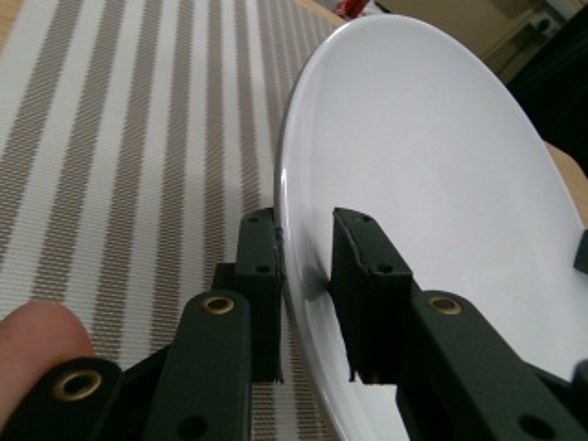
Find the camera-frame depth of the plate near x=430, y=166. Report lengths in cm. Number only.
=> 18.2
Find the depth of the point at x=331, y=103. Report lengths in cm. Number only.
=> 13.4
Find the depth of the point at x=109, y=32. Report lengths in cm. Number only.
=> 22.3
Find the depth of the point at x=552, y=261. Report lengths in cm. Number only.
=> 21.2
